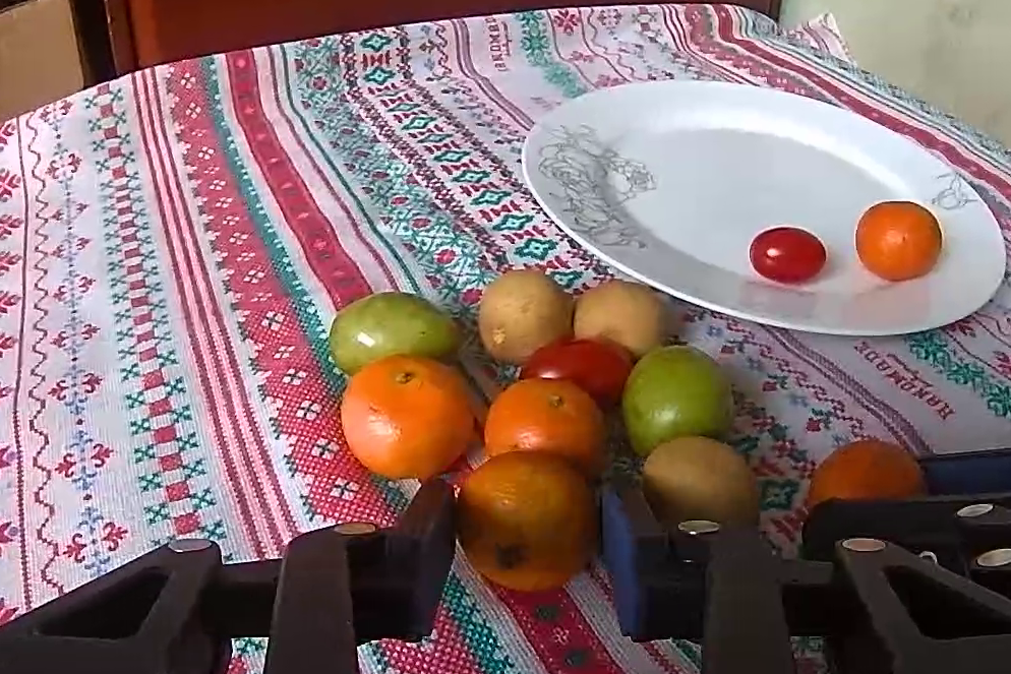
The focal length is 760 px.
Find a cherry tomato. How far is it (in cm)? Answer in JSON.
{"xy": [786, 254], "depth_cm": 24.8}
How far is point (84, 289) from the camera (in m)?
0.242
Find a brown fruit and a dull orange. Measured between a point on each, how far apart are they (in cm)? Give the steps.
Brown fruit: at (700, 479), depth ≈ 15.5 cm
Dull orange: at (527, 517), depth ≈ 14.8 cm
Gap in the image plane ≈ 3.7 cm
Depth gap = 15.5 − 14.8 = 0.7 cm
Total distance = √(gap in the image plane² + depth gap²) = √(3.7² + 0.7²) = 3.8 cm
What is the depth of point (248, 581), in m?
0.092
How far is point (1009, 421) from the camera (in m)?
0.205
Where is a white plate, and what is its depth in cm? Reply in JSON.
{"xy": [634, 140], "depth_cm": 33.4}
